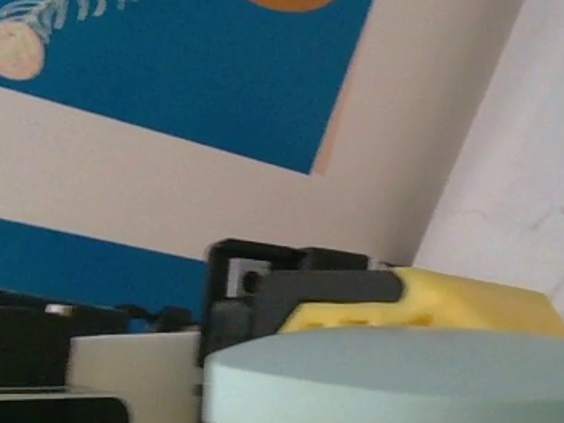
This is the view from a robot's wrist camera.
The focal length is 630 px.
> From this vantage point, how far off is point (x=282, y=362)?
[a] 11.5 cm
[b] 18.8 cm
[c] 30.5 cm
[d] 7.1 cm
[d]
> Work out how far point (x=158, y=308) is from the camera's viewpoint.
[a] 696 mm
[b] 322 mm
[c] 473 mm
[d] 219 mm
[a]
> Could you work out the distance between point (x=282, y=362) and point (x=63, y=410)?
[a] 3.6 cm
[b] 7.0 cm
[b]
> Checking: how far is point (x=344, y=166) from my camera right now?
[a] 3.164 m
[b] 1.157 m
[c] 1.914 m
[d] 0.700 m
[d]
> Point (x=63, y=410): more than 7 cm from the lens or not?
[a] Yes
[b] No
[a]
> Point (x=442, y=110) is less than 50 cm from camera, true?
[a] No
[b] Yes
[a]
